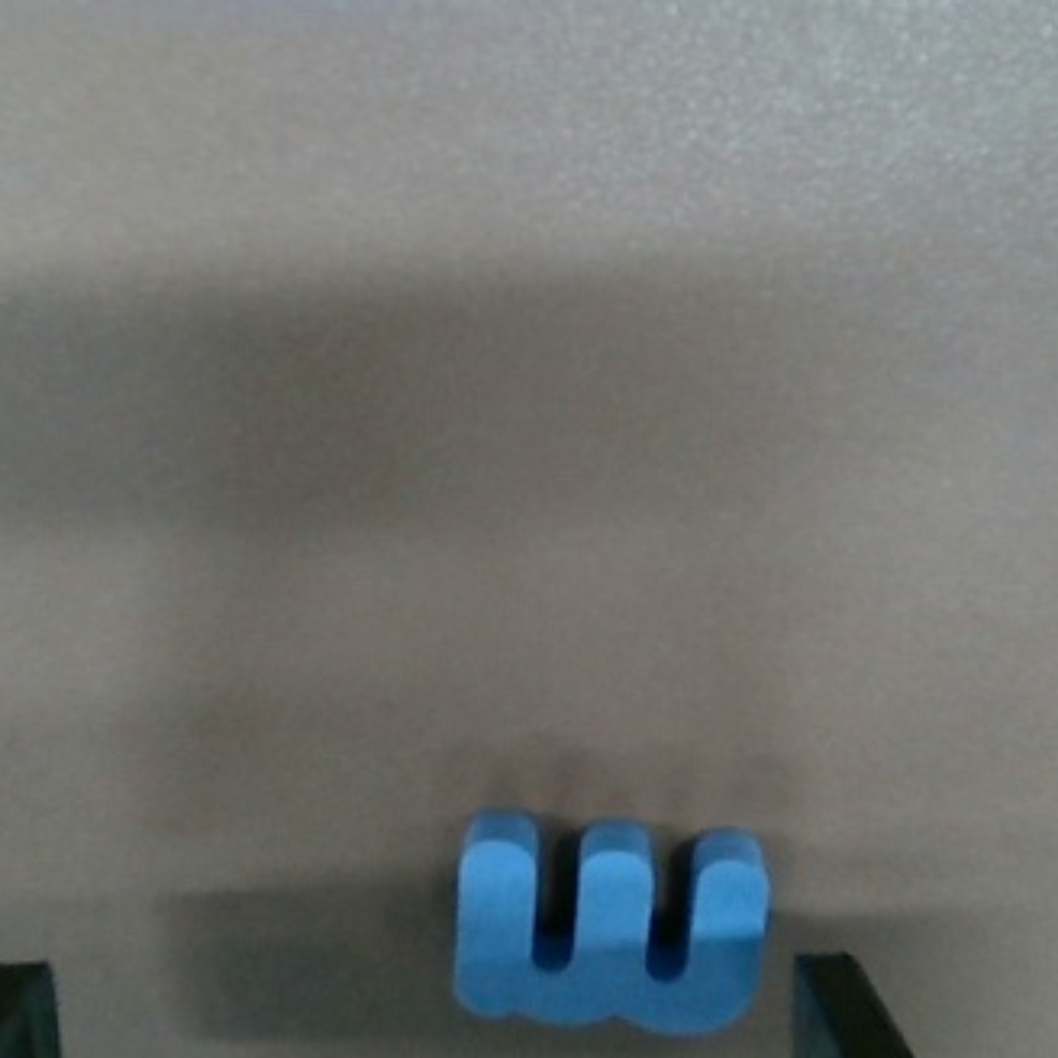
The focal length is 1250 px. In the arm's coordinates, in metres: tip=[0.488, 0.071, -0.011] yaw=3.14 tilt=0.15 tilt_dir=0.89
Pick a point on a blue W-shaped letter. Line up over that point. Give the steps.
Blue W-shaped letter: pixel (611, 924)
Going straight down, the gripper lands at: (429, 975)
Offset right in the image ~ 0.024 m
Offset up in the image ~ 0.015 m
Image right, in the arm's axes = (cos(yaw), sin(yaw)) = (cos(3.14), sin(3.14)) = (-1.000, 0.002)
Image up, in the arm's axes = (-sin(yaw), cos(yaw)) = (-0.002, -1.000)
Move = offset right * image right + offset up * image up = 0.024 * (-1.000, 0.002) + 0.015 * (-0.002, -1.000) = (-0.024, -0.015) m
Goal = tip + move = (0.488, 0.071) + (-0.024, -0.015) = (0.464, 0.056) m
Length of the move = sqrt((-0.024)**2 + (-0.015)**2) = 0.028 m
Already lined up (within 0.02 m)? 0.028 >= 0.02, so no
